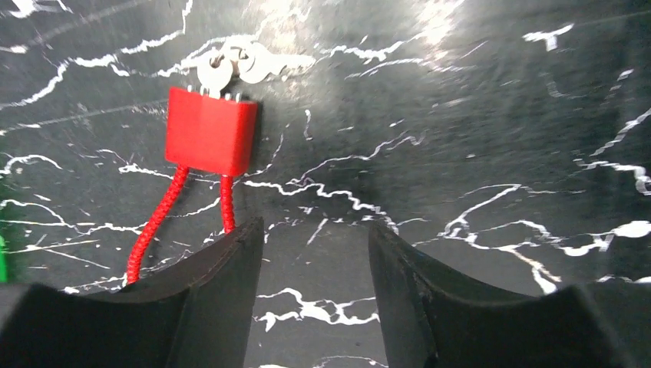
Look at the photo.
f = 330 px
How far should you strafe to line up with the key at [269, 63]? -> left 1.9 cm
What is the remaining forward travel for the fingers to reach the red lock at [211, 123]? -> about 2.1 cm
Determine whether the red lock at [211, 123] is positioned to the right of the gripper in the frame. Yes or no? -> no
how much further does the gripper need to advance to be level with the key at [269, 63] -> about 4.7 cm
